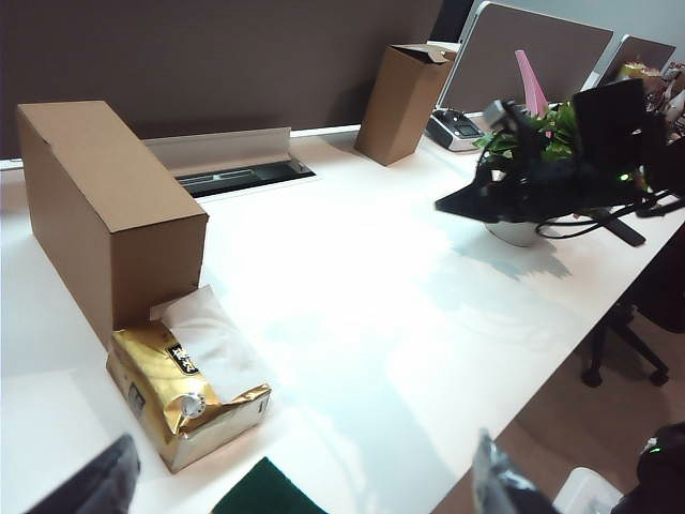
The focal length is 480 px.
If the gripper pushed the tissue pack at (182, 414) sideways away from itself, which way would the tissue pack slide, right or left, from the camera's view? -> left
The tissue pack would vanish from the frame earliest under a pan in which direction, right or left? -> right
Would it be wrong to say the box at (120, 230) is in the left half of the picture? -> no
